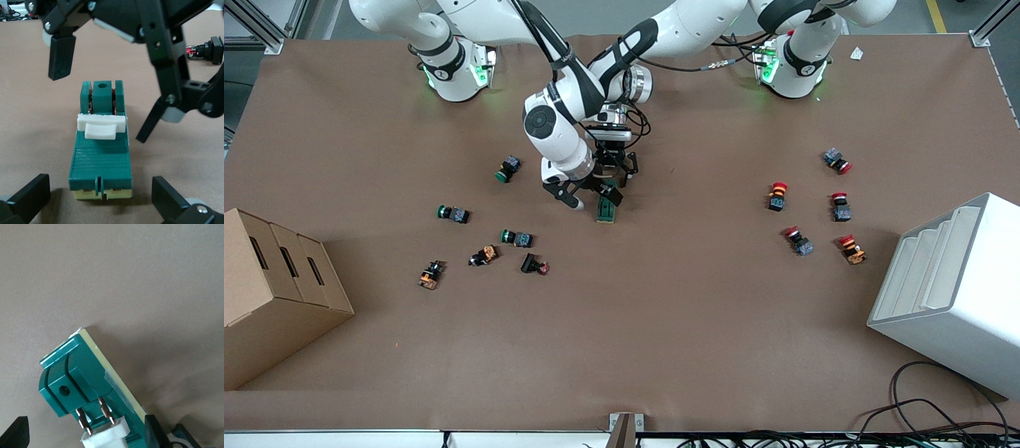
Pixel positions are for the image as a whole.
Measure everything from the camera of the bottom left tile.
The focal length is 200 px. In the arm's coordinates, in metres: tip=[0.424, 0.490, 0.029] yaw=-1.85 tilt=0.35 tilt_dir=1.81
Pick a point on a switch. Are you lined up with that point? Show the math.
Switch: at (74, 377)
Going straight down, the gripper lands at: (87, 419)
Error right in the image ≈ -0.003 m
Error up in the image ≈ 0.045 m
Image right, in the arm's axes = (cos(yaw), sin(yaw)) = (cos(-1.85), sin(-1.85)) = (-0.276, -0.961)
Image up, in the arm's axes = (-sin(yaw), cos(yaw)) = (0.961, -0.276)
Move = error right · image right + error up · image up = -0.003 · (-0.276, -0.961) + 0.045 · (0.961, -0.276) = (0.044, -0.010) m
Goal = tip + move = (0.424, 0.490) + (0.044, -0.010) = (0.468, 0.480) m
Length of the move = √(0.044² + (-0.010)²) = 0.045 m
Lined up (within 0.02 m)? 0.045 ≥ 0.02, so no
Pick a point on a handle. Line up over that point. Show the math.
Handle: at (109, 441)
Going straight down, the gripper lands at: (87, 419)
Error right in the image ≈ 0.022 m
Error up in the image ≈ -0.007 m
Image right, in the arm's axes = (cos(yaw), sin(yaw)) = (cos(-1.85), sin(-1.85)) = (-0.276, -0.961)
Image up, in the arm's axes = (-sin(yaw), cos(yaw)) = (0.961, -0.276)
Move = error right · image right + error up · image up = 0.022 · (-0.276, -0.961) + (-0.007) · (0.961, -0.276) = (-0.013, -0.019) m
Goal = tip + move = (0.424, 0.490) + (-0.013, -0.019) = (0.411, 0.471) m
Length of the move = √((-0.013)² + (-0.019)²) = 0.023 m
Lined up before moving (within 0.02 m)? 0.023 ≥ 0.02, so no
